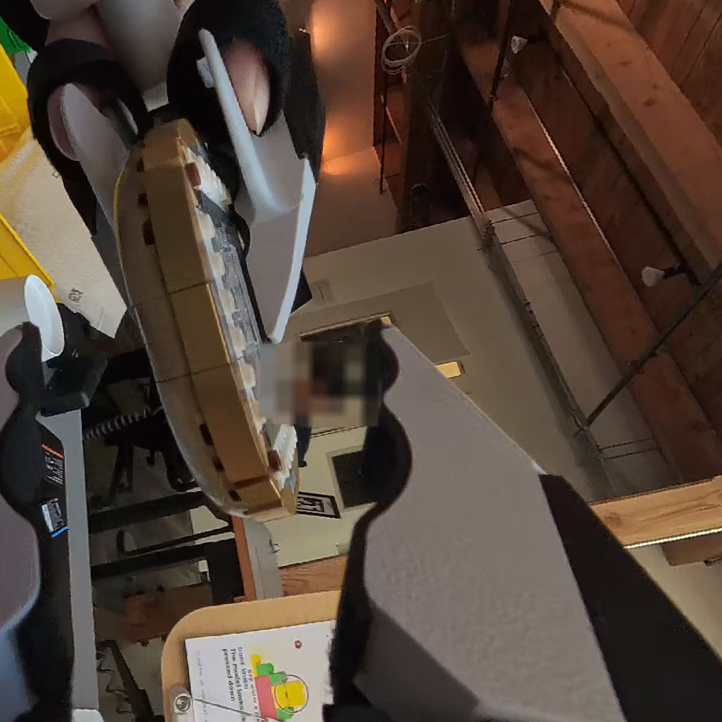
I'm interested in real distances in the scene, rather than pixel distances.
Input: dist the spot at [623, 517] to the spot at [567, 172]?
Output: About 331.7 cm.
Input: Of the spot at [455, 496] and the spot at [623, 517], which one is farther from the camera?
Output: The spot at [623, 517].
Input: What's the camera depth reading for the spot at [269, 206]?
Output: About 17.4 cm.
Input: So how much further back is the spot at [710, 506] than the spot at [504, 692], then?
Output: About 294.9 cm.
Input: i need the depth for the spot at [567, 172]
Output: About 548.8 cm.
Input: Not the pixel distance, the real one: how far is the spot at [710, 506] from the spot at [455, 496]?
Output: About 327.2 cm.
